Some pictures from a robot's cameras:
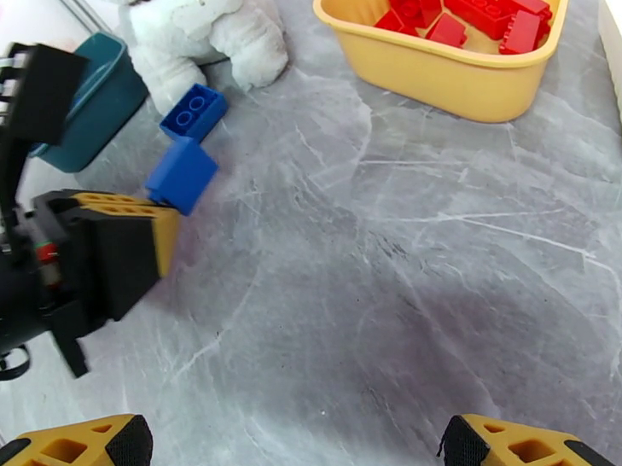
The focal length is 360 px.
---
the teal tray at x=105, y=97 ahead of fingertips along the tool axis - 27 cm
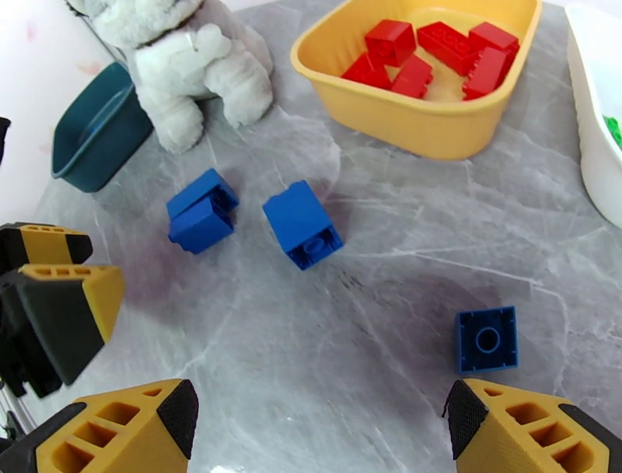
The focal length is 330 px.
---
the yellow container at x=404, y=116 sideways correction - right by 5 cm
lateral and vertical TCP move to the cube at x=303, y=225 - left by 1 cm; up by 1 cm
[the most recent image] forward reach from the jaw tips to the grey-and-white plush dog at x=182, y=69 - 21 cm
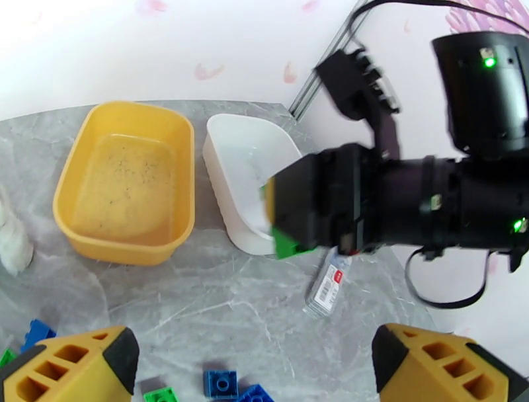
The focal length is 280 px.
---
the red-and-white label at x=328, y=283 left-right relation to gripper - right
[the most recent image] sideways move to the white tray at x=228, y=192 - left by 4 cm
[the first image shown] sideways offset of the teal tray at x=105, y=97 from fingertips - left by 19 cm
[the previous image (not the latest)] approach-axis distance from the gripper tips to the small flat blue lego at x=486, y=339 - 5 cm
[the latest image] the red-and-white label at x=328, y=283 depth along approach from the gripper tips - 24 cm
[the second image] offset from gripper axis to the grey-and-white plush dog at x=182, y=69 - left by 12 cm; up by 11 cm
